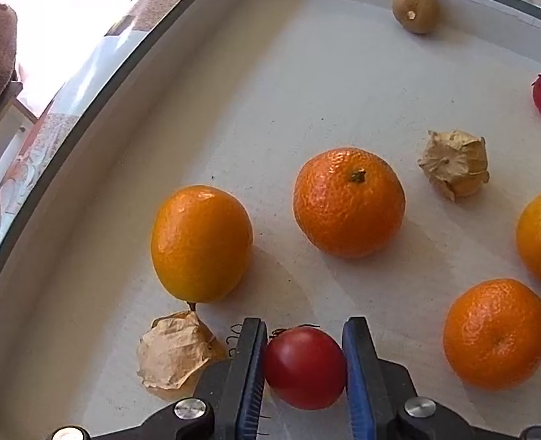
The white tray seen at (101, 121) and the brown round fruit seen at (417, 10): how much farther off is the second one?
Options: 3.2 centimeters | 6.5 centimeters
3.2 centimeters

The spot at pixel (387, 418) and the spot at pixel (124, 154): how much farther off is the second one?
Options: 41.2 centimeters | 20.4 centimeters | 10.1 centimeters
10.1 centimeters

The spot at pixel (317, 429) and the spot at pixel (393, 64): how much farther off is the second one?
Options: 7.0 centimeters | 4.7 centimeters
7.0 centimeters

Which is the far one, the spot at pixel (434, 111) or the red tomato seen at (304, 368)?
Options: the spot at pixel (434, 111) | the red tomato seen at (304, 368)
the spot at pixel (434, 111)

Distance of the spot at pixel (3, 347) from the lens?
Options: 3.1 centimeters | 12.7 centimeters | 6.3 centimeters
12.7 centimeters

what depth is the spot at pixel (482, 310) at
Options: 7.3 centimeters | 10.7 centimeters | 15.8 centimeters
10.7 centimeters

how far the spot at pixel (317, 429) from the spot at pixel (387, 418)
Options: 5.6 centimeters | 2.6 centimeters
5.6 centimeters

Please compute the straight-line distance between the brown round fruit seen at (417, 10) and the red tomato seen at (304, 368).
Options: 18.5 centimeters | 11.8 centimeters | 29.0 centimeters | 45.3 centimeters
18.5 centimeters

